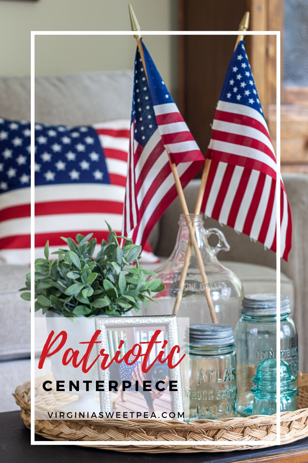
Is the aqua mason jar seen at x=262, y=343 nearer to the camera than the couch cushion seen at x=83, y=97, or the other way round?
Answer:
the aqua mason jar
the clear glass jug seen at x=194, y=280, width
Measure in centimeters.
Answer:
15 centimetres
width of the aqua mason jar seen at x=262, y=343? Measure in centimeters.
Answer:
10 centimetres
